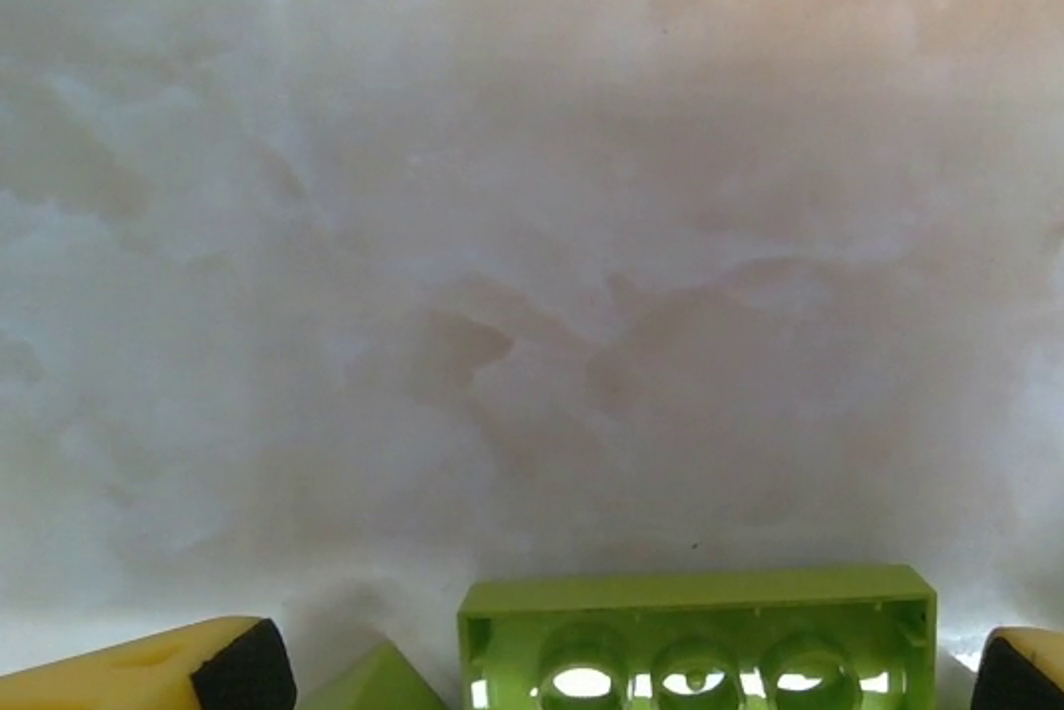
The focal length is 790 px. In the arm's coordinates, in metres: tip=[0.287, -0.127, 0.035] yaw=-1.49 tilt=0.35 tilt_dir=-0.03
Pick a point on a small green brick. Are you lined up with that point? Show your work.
Small green brick: pixel (748, 689)
Where the gripper would land: (625, 612)
Error right in the image: about 0.018 m
Error up in the image: about -0.012 m
Image right, in the arm's axes = (cos(yaw), sin(yaw)) = (cos(-1.49), sin(-1.49)) = (0.081, -0.997)
Image up, in the arm's axes = (-sin(yaw), cos(yaw)) = (0.997, 0.081)
Move = error right * image right + error up * image up = 0.018 * (0.081, -0.997) + (-0.012) * (0.997, 0.081) = (-0.011, -0.019) m
New position = tip + move = (0.287, -0.127) + (-0.011, -0.019) = (0.276, -0.146) m
Distance to move = sqrt((-0.011)^2 + (-0.019)^2) = 0.022 m
Lined up (within 0.02 m)? 0.022 >= 0.02, so no
